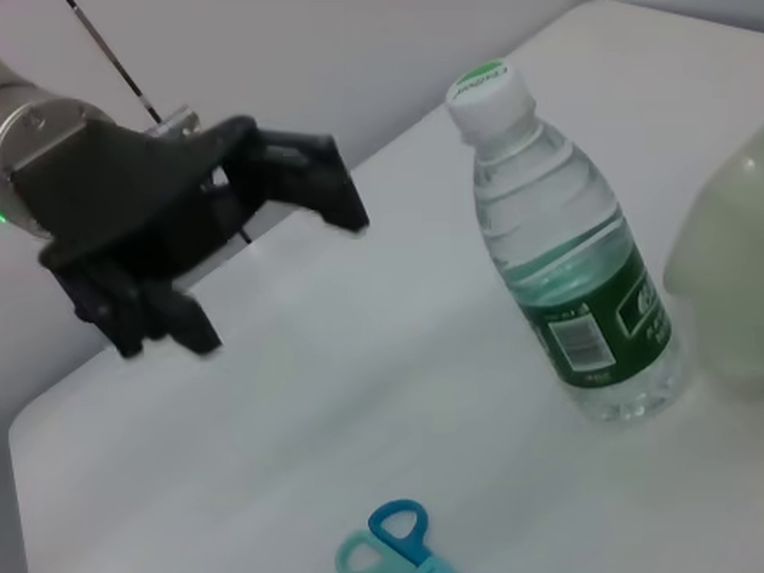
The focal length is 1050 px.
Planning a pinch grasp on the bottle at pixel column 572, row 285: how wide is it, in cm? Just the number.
5.9
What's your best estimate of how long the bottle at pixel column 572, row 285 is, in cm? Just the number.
17.7
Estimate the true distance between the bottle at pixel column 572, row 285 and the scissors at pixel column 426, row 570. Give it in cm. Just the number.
14.7
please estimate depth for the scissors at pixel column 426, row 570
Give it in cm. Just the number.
48.7
